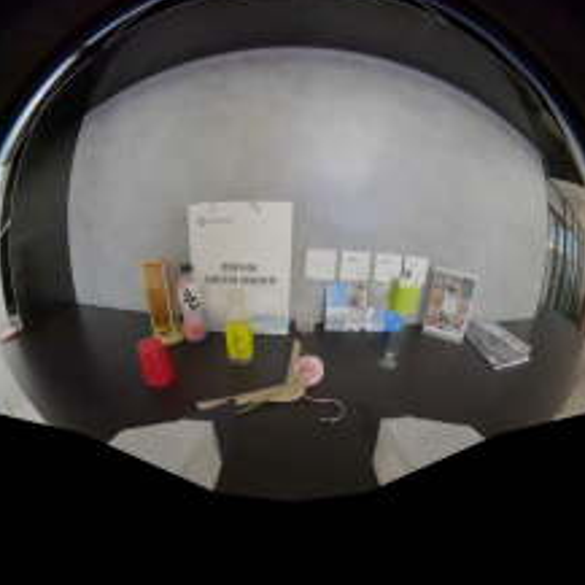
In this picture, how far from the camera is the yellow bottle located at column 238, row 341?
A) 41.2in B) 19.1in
B)
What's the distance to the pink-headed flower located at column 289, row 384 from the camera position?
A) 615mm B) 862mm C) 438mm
C)
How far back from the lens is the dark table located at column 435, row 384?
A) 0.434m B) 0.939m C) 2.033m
A)
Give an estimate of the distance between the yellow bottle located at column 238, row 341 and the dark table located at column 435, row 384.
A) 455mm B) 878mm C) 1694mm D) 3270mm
A)
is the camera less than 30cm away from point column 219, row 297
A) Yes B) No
B)
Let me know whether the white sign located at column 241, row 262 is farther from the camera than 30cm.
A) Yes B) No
A)
